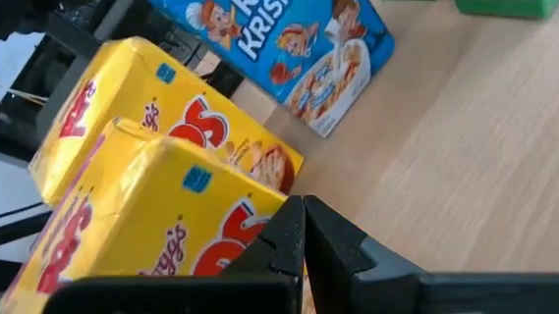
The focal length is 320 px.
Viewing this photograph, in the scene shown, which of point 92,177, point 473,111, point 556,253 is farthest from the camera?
point 473,111

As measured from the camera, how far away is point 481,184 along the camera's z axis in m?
0.140

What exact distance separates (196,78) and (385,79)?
11.5cm

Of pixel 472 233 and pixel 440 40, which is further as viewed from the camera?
pixel 440 40

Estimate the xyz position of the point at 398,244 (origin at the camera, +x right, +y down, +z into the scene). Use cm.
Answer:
(5.6, 4.2, 15.1)

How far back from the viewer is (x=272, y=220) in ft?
0.274

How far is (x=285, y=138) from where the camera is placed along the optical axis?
0.741ft

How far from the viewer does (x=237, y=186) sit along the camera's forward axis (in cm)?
10.2

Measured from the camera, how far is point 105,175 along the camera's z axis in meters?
0.086

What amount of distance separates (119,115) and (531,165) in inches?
6.58

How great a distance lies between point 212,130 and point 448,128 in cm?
11.7

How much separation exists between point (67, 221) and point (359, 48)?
0.161 meters

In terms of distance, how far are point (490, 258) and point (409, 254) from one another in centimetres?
3.2

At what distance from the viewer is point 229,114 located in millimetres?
157

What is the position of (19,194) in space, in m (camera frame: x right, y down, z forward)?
(-2.401, 0.348, 2.863)

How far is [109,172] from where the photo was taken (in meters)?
0.085

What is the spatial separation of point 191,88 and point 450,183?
0.126 meters

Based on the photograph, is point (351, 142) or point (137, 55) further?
point (351, 142)

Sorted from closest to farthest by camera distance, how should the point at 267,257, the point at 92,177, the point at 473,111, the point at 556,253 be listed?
1. the point at 267,257
2. the point at 92,177
3. the point at 556,253
4. the point at 473,111

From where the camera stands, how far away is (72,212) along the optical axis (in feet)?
0.300

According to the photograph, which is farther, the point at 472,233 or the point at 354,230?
the point at 472,233

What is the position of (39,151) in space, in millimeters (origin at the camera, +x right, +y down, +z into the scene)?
(-101, -2, 130)

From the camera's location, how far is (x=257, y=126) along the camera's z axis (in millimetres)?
172
